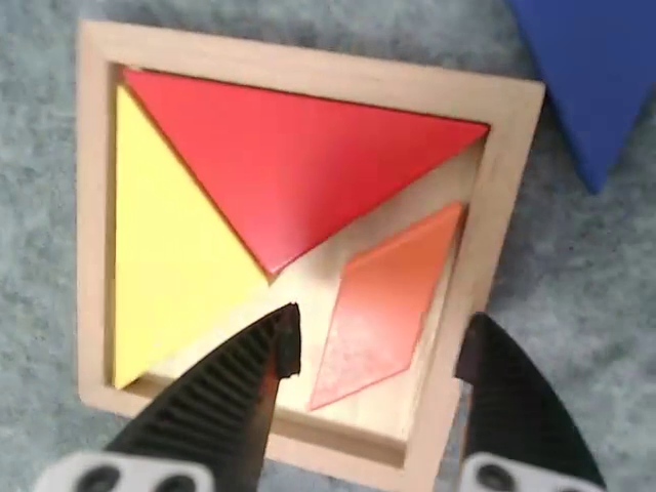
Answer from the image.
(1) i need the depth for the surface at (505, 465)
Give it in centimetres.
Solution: The camera is 7.4 centimetres from the surface at (505, 465).
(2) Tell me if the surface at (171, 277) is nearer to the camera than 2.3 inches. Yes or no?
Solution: no
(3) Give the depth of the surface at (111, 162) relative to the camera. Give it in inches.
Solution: The depth is 5.5 inches.
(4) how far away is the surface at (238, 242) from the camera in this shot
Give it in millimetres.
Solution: It's about 133 millimetres away.
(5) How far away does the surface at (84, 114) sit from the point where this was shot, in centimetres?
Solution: 13.5 centimetres, roughly.
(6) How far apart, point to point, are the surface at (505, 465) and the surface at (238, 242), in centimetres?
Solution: Approximately 8.8 centimetres.
